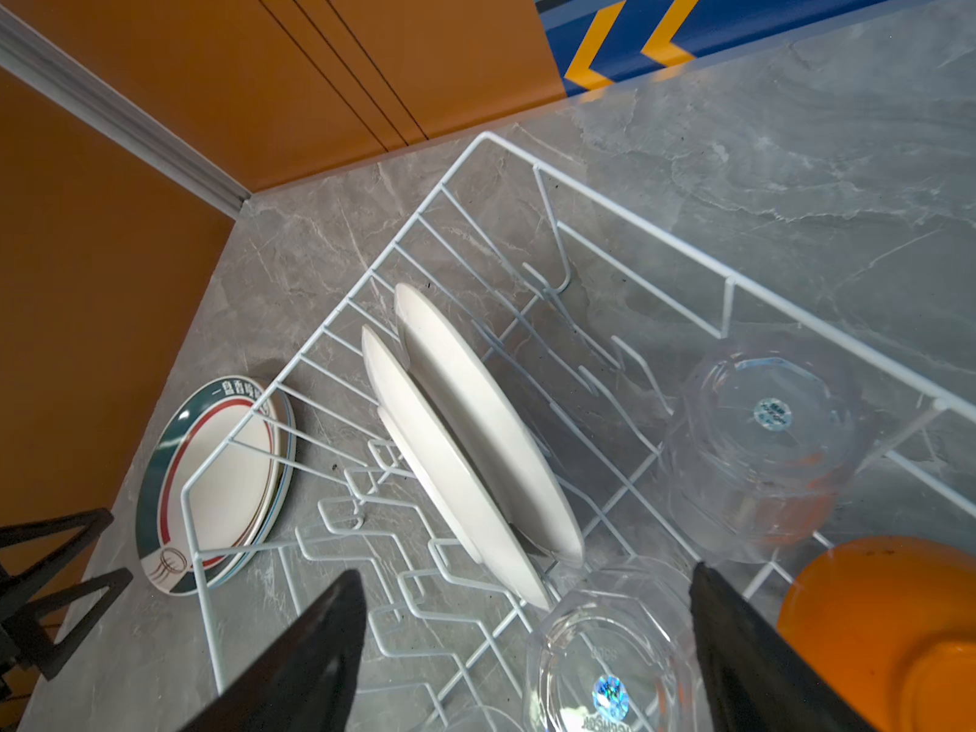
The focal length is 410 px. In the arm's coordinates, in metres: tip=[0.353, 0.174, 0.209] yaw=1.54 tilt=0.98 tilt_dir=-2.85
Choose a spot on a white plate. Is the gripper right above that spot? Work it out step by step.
White plate: at (462, 390)
Where the gripper would land: (612, 576)
Gap right in the picture ≈ -0.047 m
Gap up in the picture ≈ 0.068 m
Picture right, in the arm's axes = (cos(yaw), sin(yaw)) = (cos(1.54), sin(1.54)) = (0.031, 1.000)
Picture up, in the arm's axes = (-sin(yaw), cos(yaw)) = (-1.000, 0.031)
Move = gap right · picture right + gap up · picture up = -0.047 · (0.031, 1.000) + 0.068 · (-1.000, 0.031) = (-0.069, -0.045) m
Goal = tip + move = (0.353, 0.174) + (-0.069, -0.045) = (0.284, 0.129) m
Distance to move = √((-0.069)² + (-0.045)²) = 0.082 m
Lined up (within 0.02 m)? 0.082 ≥ 0.02, so no
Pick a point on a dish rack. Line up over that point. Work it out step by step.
Dish rack: at (587, 362)
Where the gripper would land: (612, 576)
Gap right in the picture ≈ -0.034 m
Gap up in the picture ≈ 0.139 m
Picture right, in the arm's axes = (cos(yaw), sin(yaw)) = (cos(1.54), sin(1.54)) = (0.031, 1.000)
Picture up, in the arm's axes = (-sin(yaw), cos(yaw)) = (-1.000, 0.031)
Move = gap right · picture right + gap up · picture up = -0.034 · (0.031, 1.000) + 0.139 · (-1.000, 0.031) = (-0.140, -0.030) m
Goal = tip + move = (0.353, 0.174) + (-0.140, -0.030) = (0.213, 0.144) m
Distance to move = √((-0.140)² + (-0.030)²) = 0.143 m
Already lined up (within 0.02 m)? 0.143 ≥ 0.02, so no
